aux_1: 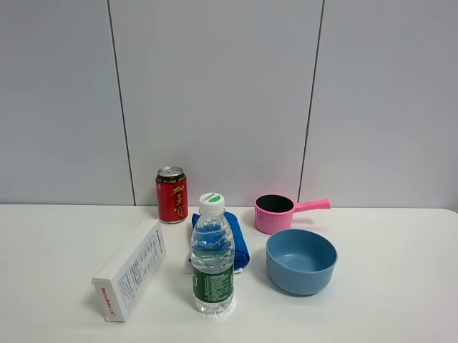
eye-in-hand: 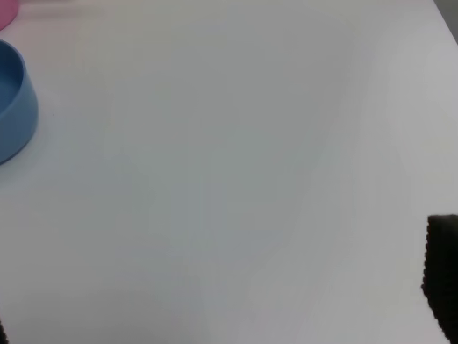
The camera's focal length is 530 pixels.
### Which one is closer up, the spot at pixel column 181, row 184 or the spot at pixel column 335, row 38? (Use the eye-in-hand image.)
Of the two, the spot at pixel column 181, row 184 and the spot at pixel column 335, row 38, the one nearest the camera is the spot at pixel column 181, row 184.

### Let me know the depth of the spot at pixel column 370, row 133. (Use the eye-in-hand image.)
Relative to the camera, the spot at pixel column 370, row 133 sits at a depth of 45.0 cm.

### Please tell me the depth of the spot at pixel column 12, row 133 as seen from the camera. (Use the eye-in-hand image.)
Looking through the camera, the spot at pixel column 12, row 133 is about 41.9 cm away.

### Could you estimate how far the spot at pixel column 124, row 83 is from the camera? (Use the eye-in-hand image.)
The depth of the spot at pixel column 124, row 83 is 48.9 cm.

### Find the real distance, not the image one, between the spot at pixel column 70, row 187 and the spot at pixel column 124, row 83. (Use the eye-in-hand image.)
The distance of the spot at pixel column 70, row 187 from the spot at pixel column 124, row 83 is about 11.9 cm.

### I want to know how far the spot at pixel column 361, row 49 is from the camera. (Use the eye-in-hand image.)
The camera is separated from the spot at pixel column 361, row 49 by 51.4 cm.

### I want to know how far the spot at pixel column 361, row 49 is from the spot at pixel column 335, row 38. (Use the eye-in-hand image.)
distance from the spot at pixel column 361, row 49 to the spot at pixel column 335, row 38 is roughly 2.8 cm

